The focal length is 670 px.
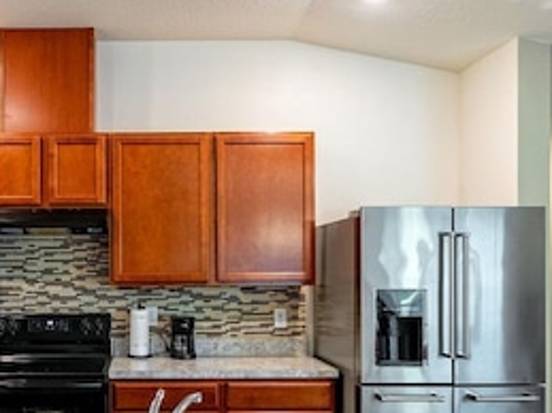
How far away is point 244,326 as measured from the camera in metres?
3.92

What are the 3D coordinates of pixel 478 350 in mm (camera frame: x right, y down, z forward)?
(907, 675, 3279)

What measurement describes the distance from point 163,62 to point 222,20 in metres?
0.47

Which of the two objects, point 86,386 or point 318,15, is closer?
point 86,386

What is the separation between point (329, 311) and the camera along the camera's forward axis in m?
3.60

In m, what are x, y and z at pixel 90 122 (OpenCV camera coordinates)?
(-1.02, -0.46, 3.61)

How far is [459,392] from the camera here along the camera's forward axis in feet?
10.6

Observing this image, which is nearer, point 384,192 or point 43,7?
point 43,7

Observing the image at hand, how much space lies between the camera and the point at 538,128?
3814 millimetres

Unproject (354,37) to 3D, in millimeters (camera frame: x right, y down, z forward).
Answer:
(401, -921, 3978)

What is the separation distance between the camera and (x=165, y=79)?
3.98 meters

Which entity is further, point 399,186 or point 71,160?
point 399,186

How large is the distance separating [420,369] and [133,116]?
2.10 meters

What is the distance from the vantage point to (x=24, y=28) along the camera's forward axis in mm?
3591

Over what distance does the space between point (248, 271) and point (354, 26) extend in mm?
1418

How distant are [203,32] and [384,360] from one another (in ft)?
6.73

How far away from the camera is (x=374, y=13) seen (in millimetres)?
3646

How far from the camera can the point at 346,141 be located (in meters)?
4.19

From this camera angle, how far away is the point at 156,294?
3827mm

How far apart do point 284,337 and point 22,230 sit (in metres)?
1.64

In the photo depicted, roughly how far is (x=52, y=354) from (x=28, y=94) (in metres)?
1.45
